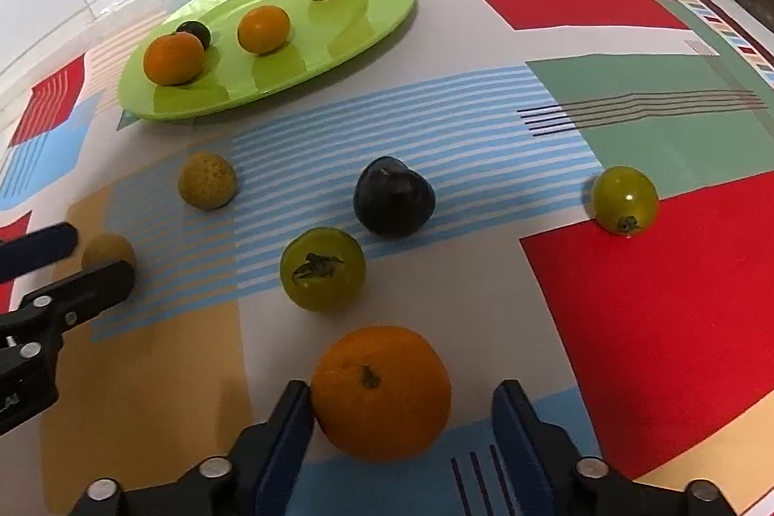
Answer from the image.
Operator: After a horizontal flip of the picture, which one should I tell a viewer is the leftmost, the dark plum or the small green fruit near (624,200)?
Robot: the small green fruit
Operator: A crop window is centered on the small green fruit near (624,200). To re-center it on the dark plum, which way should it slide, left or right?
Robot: left
